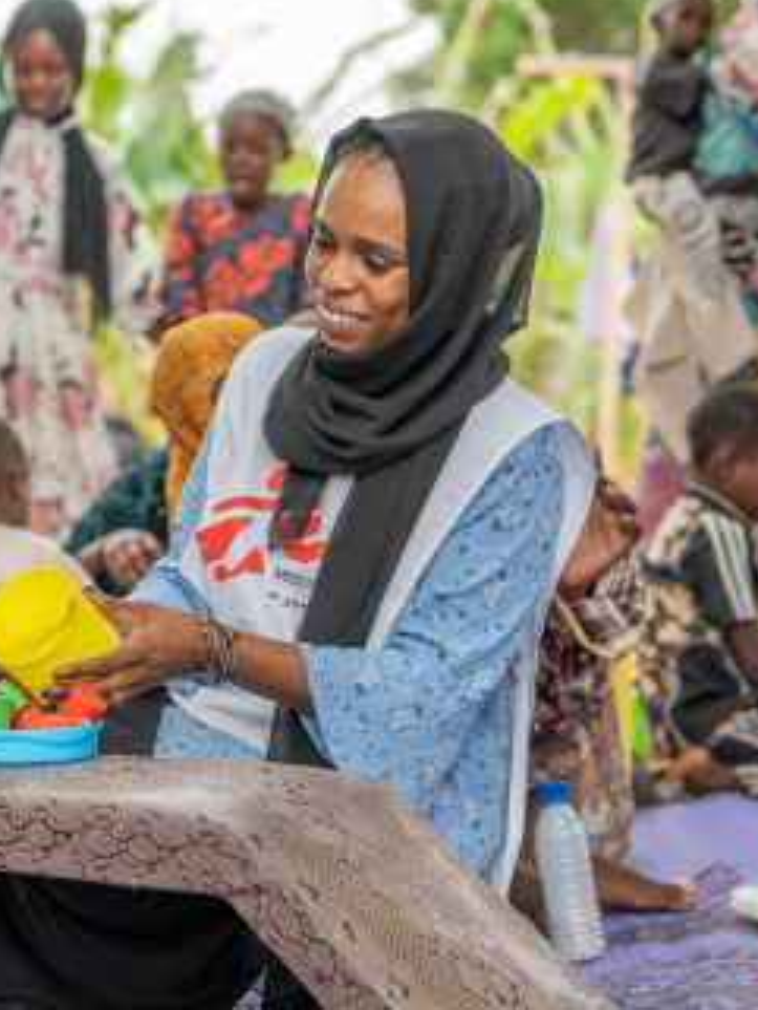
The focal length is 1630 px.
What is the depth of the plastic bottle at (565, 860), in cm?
311.1
